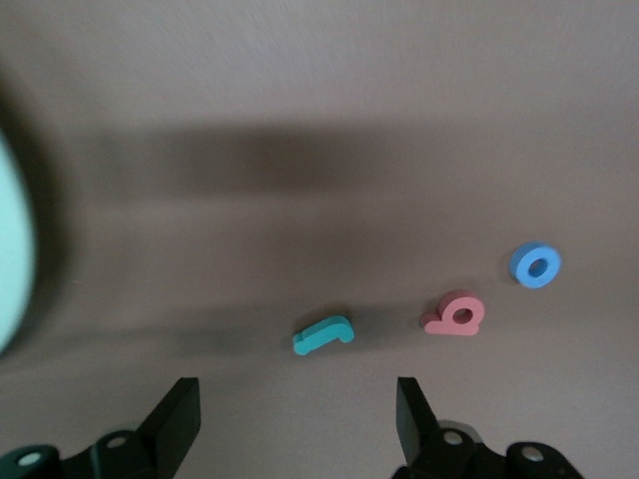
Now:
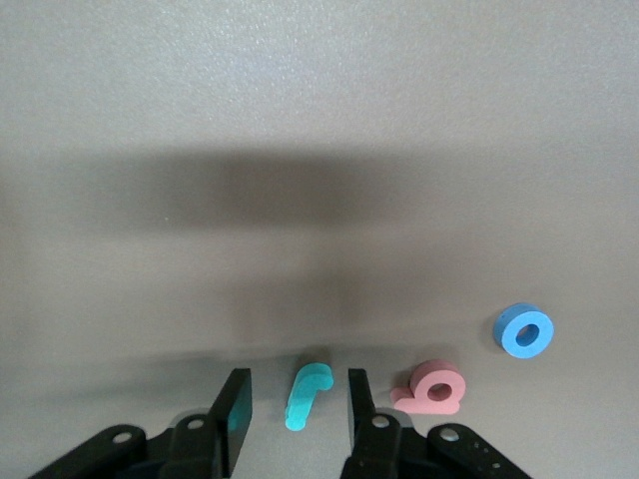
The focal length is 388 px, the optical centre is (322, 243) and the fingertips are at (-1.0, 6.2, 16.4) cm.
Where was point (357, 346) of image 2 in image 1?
[381, 286]
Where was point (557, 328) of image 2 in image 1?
[564, 262]
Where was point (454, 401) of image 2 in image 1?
[475, 324]
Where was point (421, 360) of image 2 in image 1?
[447, 290]
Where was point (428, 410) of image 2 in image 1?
[453, 332]
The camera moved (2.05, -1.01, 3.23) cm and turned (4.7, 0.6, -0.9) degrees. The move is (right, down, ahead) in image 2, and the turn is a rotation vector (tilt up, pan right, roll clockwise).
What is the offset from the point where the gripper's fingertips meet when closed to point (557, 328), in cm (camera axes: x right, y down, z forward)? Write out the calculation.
In image 1: (564, 262)
Lens distortion: small
Corrected for the turn = (564, 262) rotated by (-4.7, -0.6, 0.9) degrees = (560, 298)
Disparity in y = 298 − 328 = -30 px
Pixels from centre = 298 − 243 = 55 px
Depth = (focal length × move down − pixels from centre × move ahead) / disparity = (388 × (-1.01) − 55 × 3.23) / (-30) = (-391.88 − 177.65) / (-30) = -569.53 / (-30) = 19.0 cm
Right of the camera = (x − centre x) × depth / focal length = (557 − 322) × 19.0 / 388 = 11.5 cm
Down from the camera = (y − centre y) × depth / focal length = (328 − 243) × 19.0 / 388 = 4.2 cm
From the fingertips = (right, down, depth) − fingertips = (11.5, 4.2, 19.0) − (-1.0, 6.2, 16.4) = (12.5, -2.0, 2.6) cm
If I closed now, would that point be between the fingertips? no
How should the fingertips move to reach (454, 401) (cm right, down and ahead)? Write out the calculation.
In image 1: (475, 324)
Lens distortion: small
Corrected for the turn = (475, 324) rotated by (-4.7, -0.6, 0.9) degrees = (472, 360)
Disparity in y = 360 − 401 = -41 px
Pixels from centre = 360 − 243 = 117 px
Depth = (focal length × move down − pixels from centre × move ahead) / disparity = (388 × (-1.01) − 117 × 3.23) / (-41) = (-391.88 − 377.91) / (-41) = -769.79 / (-41) = 18.8 cm
Right of the camera = (x − centre x) × depth / focal length = (454 − 322) × 18.8 / 388 = 6.4 cm
Down from the camera = (y − centre y) × depth / focal length = (401 − 243) × 18.8 / 388 = 7.7 cm
From the fingertips = (right, down, depth) − fingertips = (6.4, 7.7, 18.8) − (-1.0, 6.2, 16.4) = (7.4, 1.5, 2.4) cm
If I closed now, would that point be between the fingertips? no
